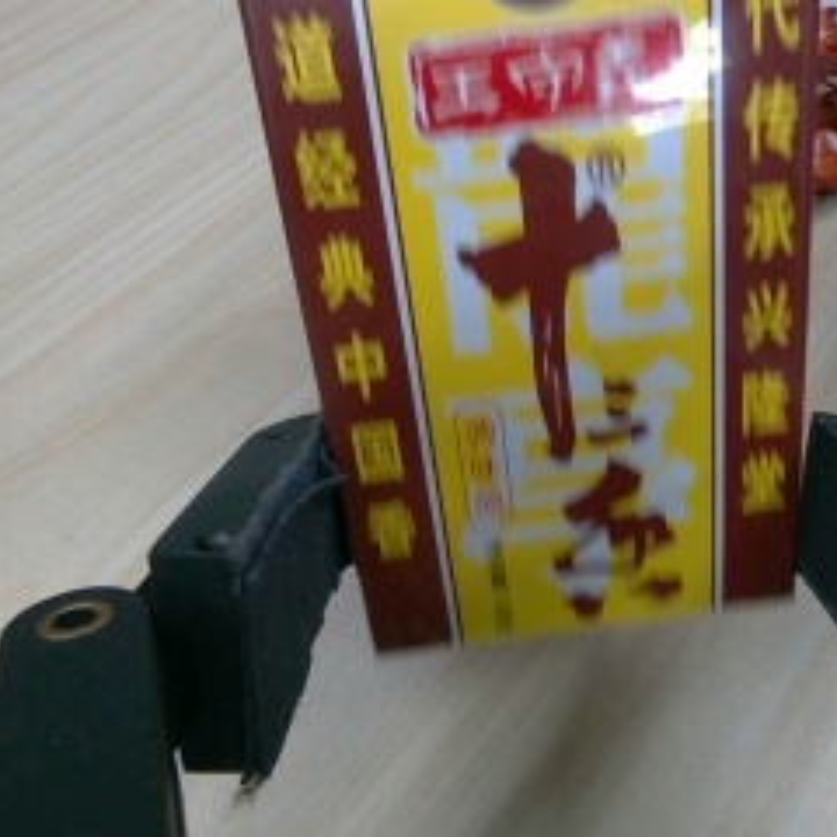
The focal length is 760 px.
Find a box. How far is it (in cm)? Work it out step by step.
Location: (545, 169)
Edge pixels: (308, 324), (803, 324)
Apparent size = 803 − 308 = 495 px
Actual size ≈ 5.3 cm
Depth = focal length × actual size ÷ apparent size = 760 × 5.3 ÷ 495 = 8.1 cm
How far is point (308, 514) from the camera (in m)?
0.08
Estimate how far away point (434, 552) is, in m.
0.09
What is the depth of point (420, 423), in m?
0.08
